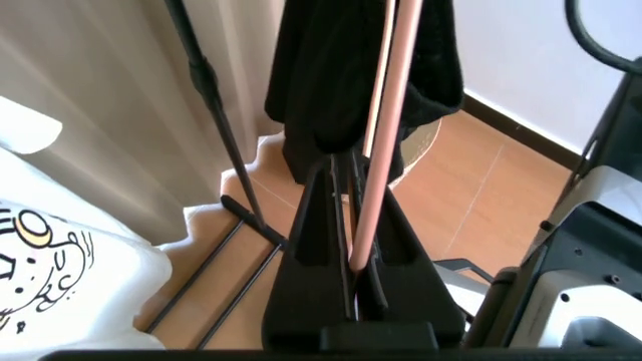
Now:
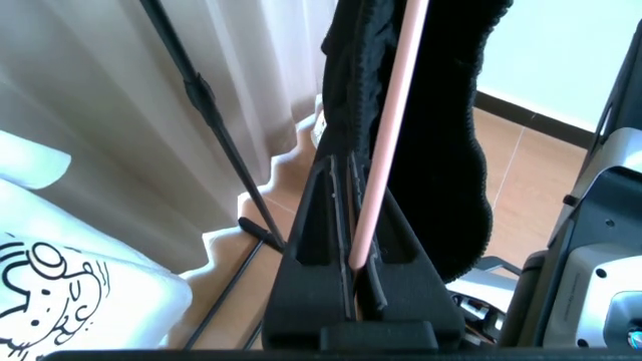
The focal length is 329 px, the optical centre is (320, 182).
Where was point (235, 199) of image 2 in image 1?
[219, 175]
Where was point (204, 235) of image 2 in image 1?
[185, 209]
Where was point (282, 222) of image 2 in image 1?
[265, 203]
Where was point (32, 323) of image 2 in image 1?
[16, 290]
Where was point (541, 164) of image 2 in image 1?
[518, 175]
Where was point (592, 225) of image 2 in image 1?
[563, 252]
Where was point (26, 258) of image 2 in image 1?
[12, 225]
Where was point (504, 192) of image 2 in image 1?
[480, 197]
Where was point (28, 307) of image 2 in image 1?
[13, 274]
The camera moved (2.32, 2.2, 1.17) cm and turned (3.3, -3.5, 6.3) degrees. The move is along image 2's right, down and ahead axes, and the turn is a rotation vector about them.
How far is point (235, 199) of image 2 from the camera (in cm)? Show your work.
Same point in image 1: (219, 175)
Lens distortion: small
Corrected for the turn = (219, 175) rotated by (-3.3, 3.5, -6.3) degrees = (241, 204)
Parallax in x = 241 - 235 = 6 px, too small to triangulate
Estimated depth ≈ 123.0 cm
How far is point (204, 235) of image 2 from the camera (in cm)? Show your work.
Same point in image 1: (185, 209)
Lens distortion: small
Corrected for the turn = (185, 209) rotated by (-3.3, 3.5, -6.3) degrees = (212, 241)
Parallax in x = 212 - 204 = 8 px, too small to triangulate
Estimated depth ≈ 119.4 cm
